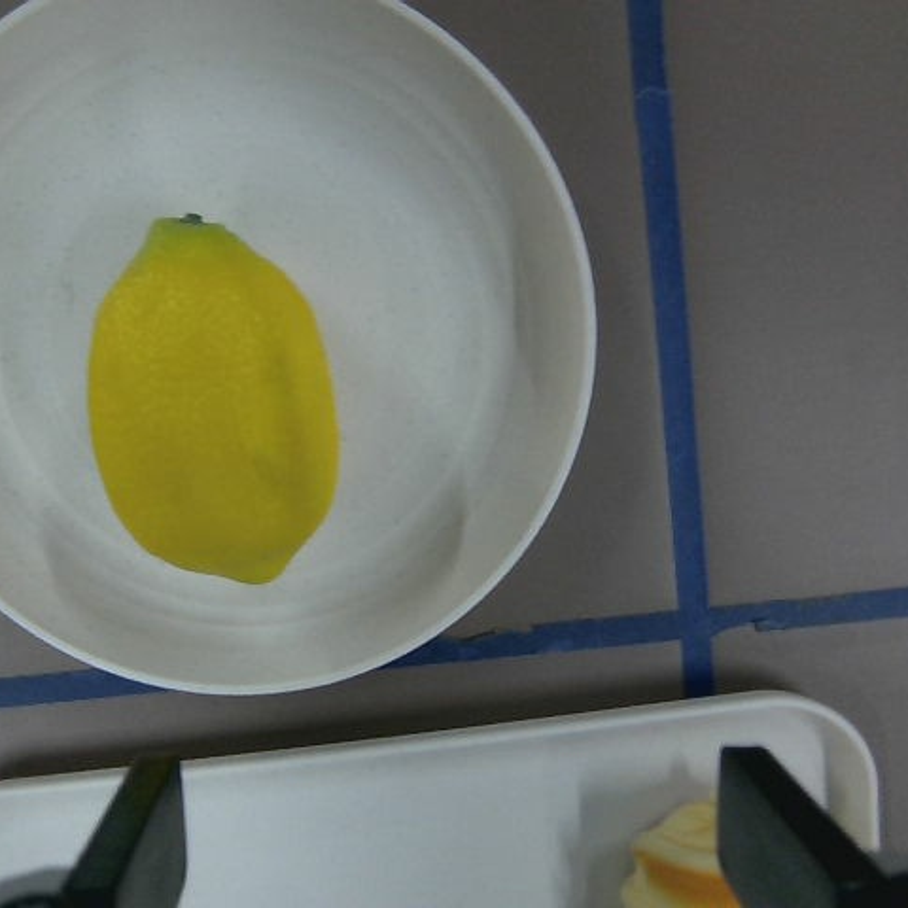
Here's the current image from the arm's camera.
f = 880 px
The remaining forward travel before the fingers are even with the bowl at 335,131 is 10 cm.
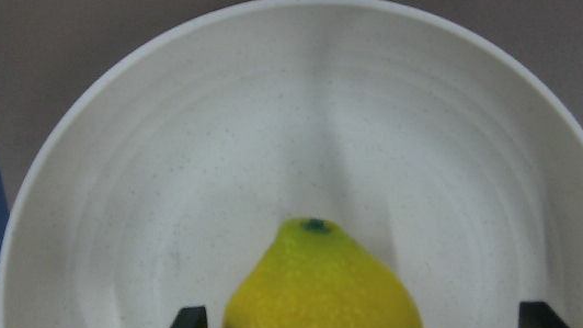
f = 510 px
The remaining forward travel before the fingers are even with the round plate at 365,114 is 2 cm.
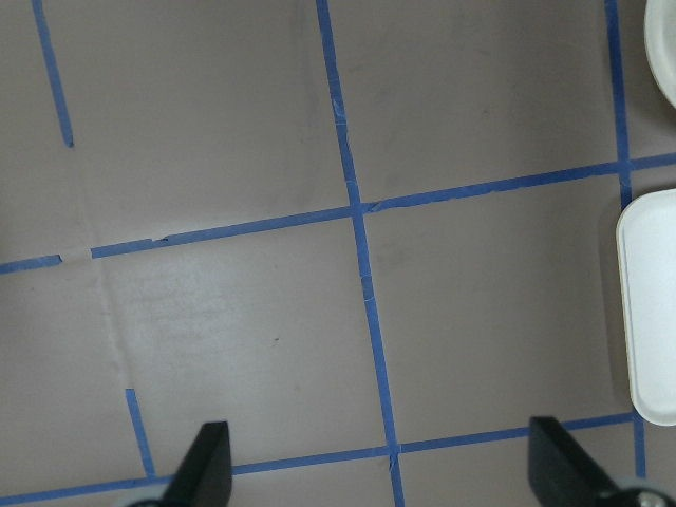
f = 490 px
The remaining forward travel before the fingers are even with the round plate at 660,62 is 26 cm.
